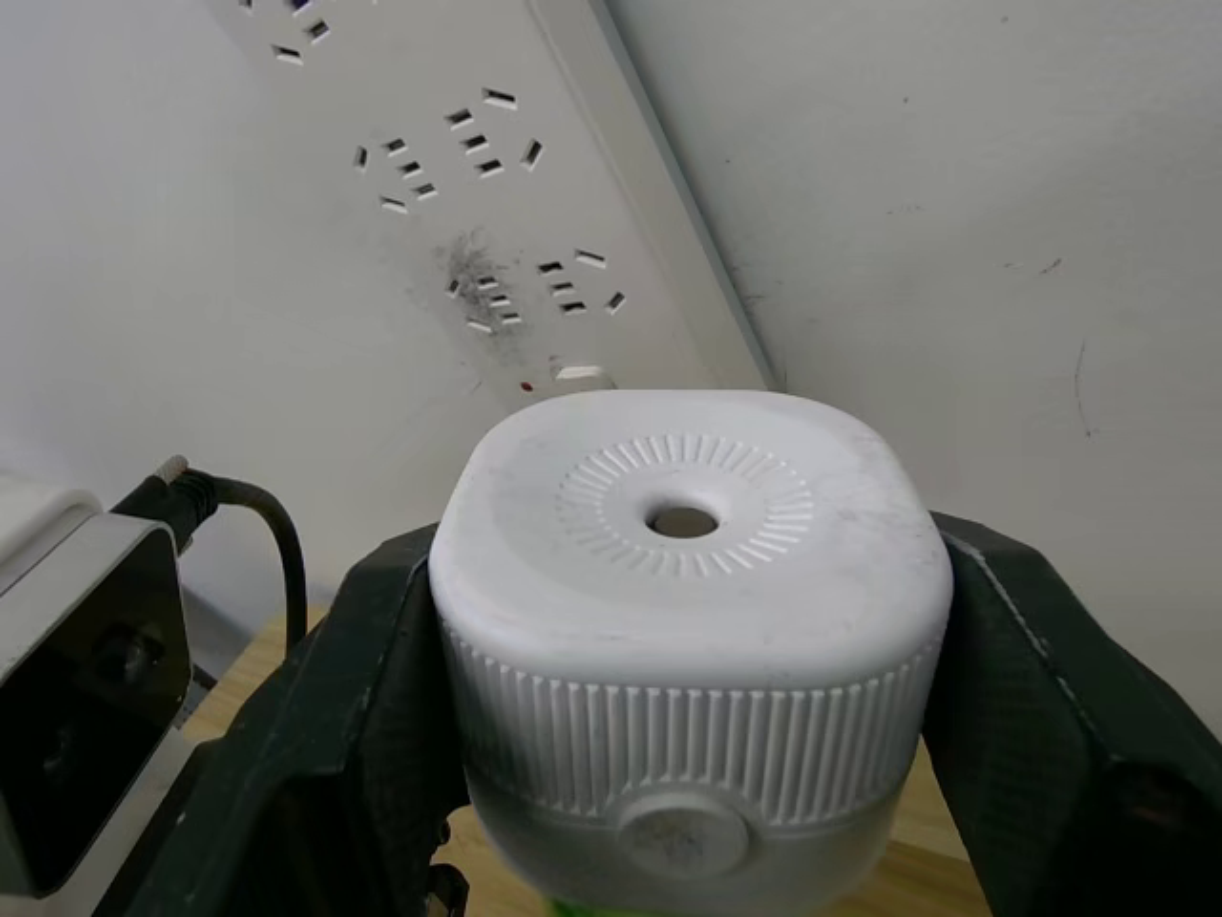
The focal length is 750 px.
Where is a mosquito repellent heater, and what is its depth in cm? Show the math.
Location: (694, 583)
Opposite edges: (449, 654), (936, 654)
Size in the image = 936 - 449 = 487 px
Actual size ≈ 4.6 cm
Distance from the camera = focal length × actual size / size in the image = 750 × 4.6 / 487 = 7.1 cm
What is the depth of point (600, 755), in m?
0.068
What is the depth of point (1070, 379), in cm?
17.4
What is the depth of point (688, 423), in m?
0.103
